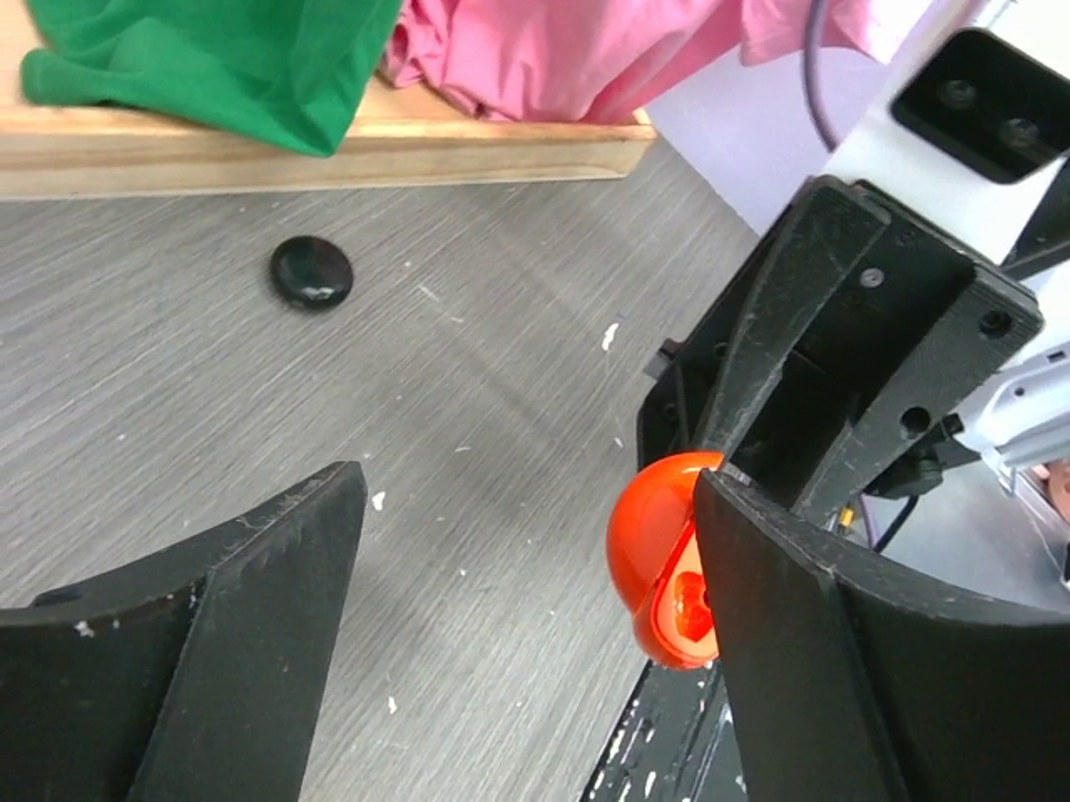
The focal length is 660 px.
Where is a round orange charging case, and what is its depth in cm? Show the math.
Position in the image: (652, 550)
Opposite edges: (661, 663), (665, 458)
Apparent size = √((665 − 661)² + (663 − 458)²) = 205 px
Actual size ≈ 5.0 cm
Distance from the camera = focal length × actual size / apparent size = 660 × 5.0 / 205 = 16.1 cm
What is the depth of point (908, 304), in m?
0.190
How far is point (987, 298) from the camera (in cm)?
17.1
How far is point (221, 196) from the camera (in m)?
0.399
